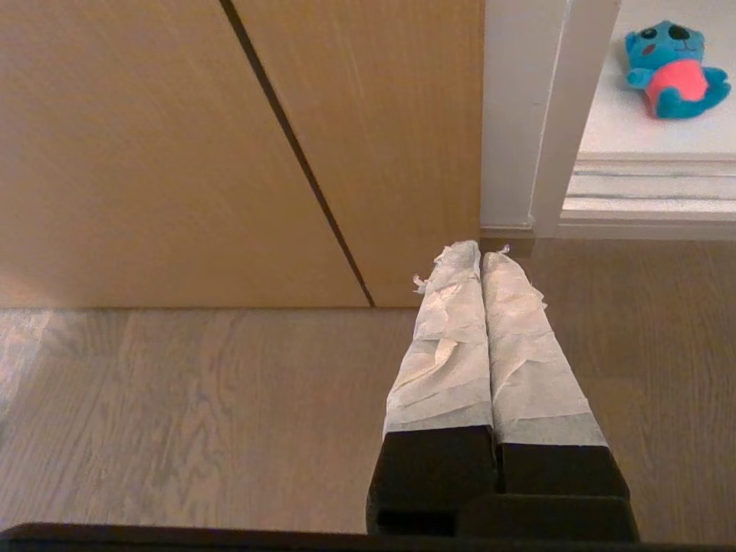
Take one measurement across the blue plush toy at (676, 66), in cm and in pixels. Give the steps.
Actual size: about 10.5 cm
Edges: (640, 88), (703, 50)
Size in pixels = sqrt((703 - 640)^2 + (88 - 50)^2) = 74 px
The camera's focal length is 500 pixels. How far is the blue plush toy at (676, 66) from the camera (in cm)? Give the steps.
Distance from the camera = focal length * actual size / size in pixels = 500 * 10.5 / 74 = 70.9 cm
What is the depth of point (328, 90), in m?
0.354
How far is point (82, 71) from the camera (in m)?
0.340
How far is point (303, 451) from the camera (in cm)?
67.2
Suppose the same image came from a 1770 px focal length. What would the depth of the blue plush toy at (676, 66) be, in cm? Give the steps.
Distance from the camera = focal length * actual size / size in pixels = 1770 * 10.5 / 74 = 251.1 cm
